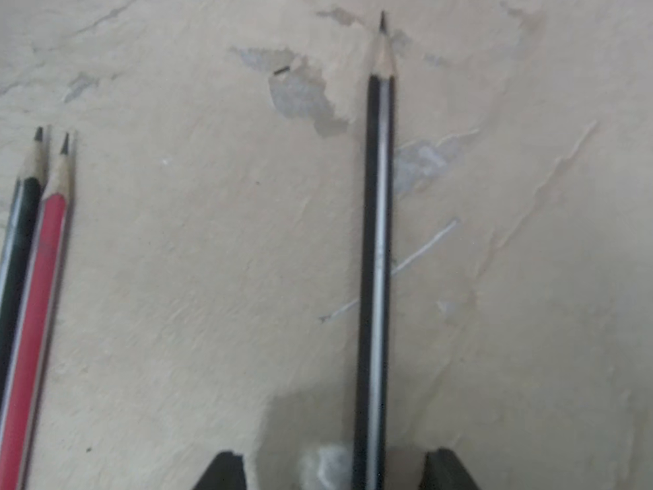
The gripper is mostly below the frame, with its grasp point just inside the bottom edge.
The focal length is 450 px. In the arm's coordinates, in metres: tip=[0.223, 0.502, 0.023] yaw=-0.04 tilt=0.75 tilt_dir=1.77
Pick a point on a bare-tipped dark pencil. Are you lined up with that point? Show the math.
Bare-tipped dark pencil: at (376, 249)
Spot straight below the gripper: (343, 476)
Offset right in the picture ≈ 0.008 m
Offset up in the picture ≈ 0.048 m
Picture right, in the arm's axes = (cos(yaw), sin(yaw)) = (cos(-0.04), sin(-0.04)) = (0.999, -0.040)
Picture up, in the arm's axes = (-sin(yaw), cos(yaw)) = (0.040, 0.999)
Move = offset right × picture right + offset up × picture up = 0.008 × (0.999, -0.040) + 0.048 × (0.040, 0.999) = (0.010, 0.048) m
Target = tip + move = (0.223, 0.502) + (0.010, 0.048) = (0.233, 0.550) m
Length of the move = √(0.010² + 0.048²) = 0.049 m
Lined up (within 0.02 m)? 0.049 ≥ 0.02, so no
